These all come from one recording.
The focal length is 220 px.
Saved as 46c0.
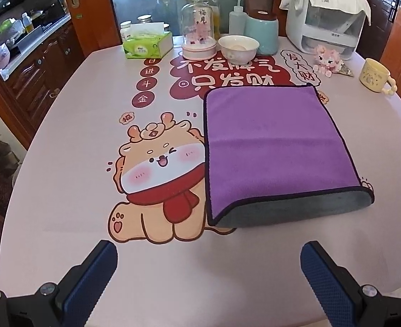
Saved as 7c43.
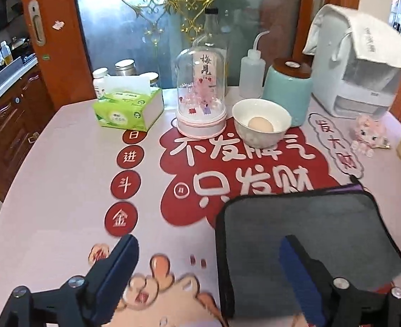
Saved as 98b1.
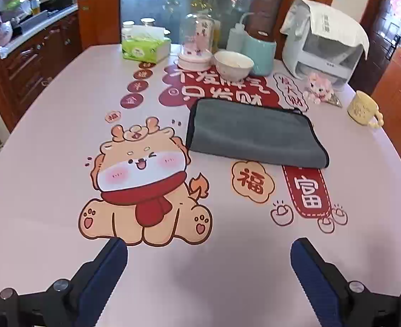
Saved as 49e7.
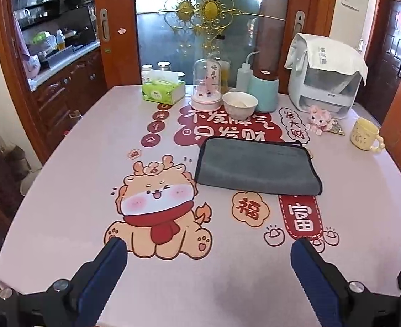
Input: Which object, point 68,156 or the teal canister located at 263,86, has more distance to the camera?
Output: teal canister located at 263,86
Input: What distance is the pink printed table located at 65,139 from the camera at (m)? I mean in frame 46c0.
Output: 0.443
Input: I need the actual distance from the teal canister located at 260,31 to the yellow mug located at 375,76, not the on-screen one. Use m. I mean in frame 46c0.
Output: 0.384
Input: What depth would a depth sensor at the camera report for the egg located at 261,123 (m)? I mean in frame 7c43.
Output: 0.404
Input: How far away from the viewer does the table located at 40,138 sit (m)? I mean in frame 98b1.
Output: 0.394
